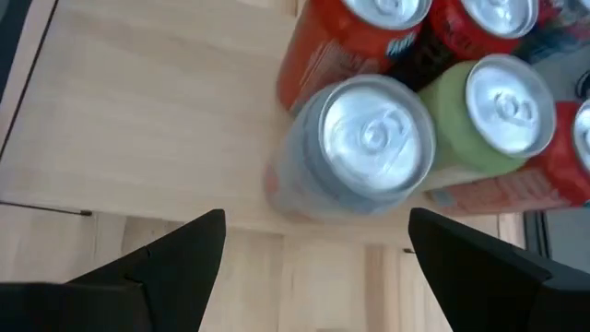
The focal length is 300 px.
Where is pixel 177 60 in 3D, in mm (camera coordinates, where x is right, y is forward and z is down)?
(-94, 241, -87)

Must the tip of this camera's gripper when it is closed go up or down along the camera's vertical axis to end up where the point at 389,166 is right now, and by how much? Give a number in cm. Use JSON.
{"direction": "up", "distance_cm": 1.9}

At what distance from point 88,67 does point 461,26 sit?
25.5 centimetres

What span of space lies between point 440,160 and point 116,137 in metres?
0.220

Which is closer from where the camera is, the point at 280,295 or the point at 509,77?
the point at 509,77

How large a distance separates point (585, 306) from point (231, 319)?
0.236 meters

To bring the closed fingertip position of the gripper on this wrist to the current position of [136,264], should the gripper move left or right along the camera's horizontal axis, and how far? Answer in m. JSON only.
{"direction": "left", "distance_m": 0.045}

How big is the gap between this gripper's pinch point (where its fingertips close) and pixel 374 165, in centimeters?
4.0

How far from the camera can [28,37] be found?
0.707 ft

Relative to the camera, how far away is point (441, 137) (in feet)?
0.524

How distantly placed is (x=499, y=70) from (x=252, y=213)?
0.184 m

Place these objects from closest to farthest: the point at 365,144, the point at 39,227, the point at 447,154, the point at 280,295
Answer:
the point at 365,144 → the point at 447,154 → the point at 39,227 → the point at 280,295

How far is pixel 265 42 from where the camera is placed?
0.263m

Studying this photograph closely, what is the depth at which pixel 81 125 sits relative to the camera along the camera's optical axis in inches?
8.48

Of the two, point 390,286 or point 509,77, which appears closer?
point 509,77

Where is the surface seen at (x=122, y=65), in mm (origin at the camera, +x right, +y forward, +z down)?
(-133, 230, -79)

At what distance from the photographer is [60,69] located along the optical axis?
219 millimetres

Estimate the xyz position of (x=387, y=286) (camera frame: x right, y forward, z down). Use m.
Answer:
(0.088, 0.274, 0.110)

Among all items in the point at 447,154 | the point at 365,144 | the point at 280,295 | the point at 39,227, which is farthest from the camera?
the point at 280,295

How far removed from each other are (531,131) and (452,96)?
0.152 ft

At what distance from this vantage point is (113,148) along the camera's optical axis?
21.8 cm

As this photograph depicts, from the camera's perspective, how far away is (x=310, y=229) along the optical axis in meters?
0.240

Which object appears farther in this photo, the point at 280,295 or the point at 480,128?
the point at 280,295

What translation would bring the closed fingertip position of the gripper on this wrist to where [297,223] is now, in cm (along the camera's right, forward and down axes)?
(-0.7, 12.9, 2.7)

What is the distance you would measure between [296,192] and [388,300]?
0.565ft

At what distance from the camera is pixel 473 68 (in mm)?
156

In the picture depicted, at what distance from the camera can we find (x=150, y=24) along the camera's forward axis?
241mm
